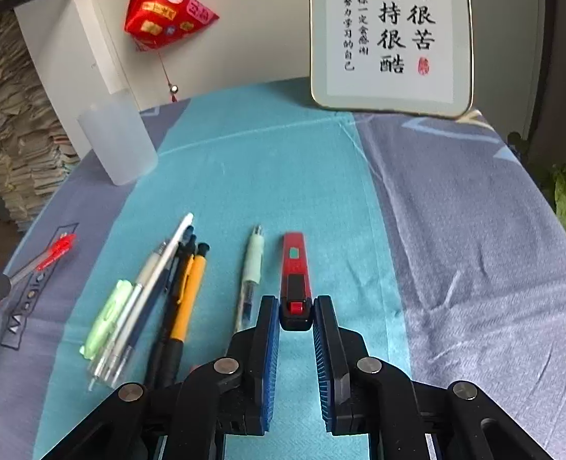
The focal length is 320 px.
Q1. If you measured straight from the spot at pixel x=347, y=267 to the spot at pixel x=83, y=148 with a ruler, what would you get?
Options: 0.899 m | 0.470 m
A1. 0.899 m

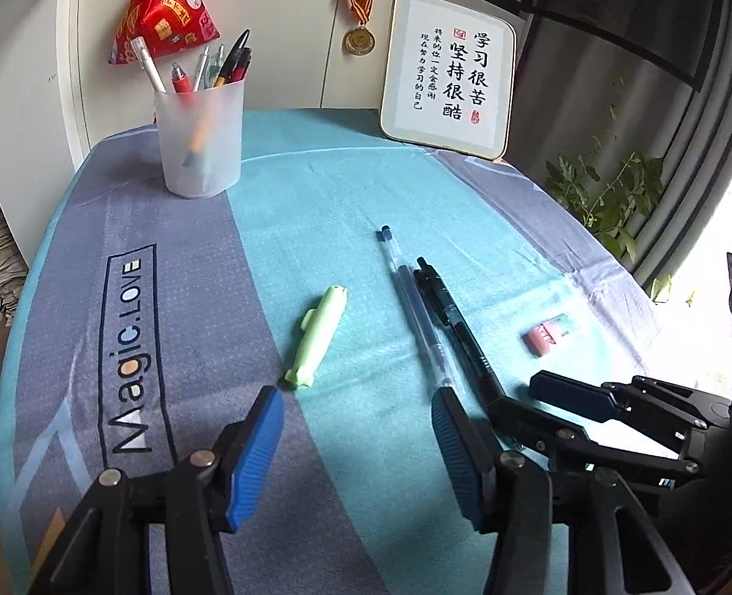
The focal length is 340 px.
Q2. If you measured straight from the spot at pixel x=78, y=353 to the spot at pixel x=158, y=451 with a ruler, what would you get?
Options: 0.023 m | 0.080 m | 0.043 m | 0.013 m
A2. 0.080 m

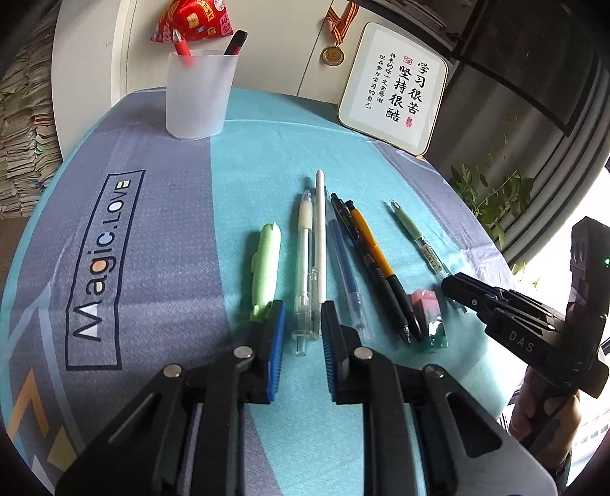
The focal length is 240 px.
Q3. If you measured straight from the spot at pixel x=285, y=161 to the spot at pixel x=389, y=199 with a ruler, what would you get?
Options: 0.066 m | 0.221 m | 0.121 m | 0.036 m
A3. 0.121 m

